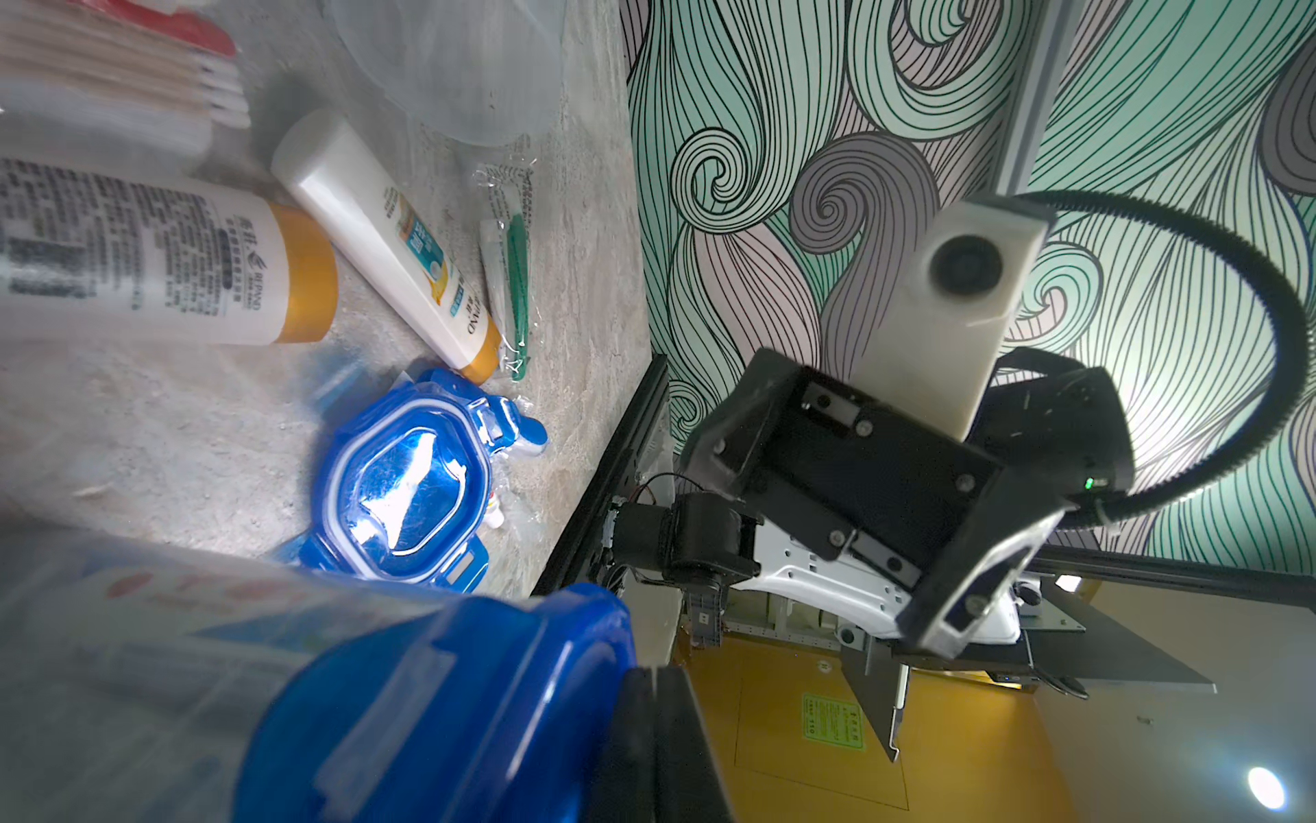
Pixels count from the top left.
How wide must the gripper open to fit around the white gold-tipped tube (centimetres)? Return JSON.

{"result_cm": 3.1}

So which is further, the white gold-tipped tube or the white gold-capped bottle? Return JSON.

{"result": "white gold-tipped tube"}

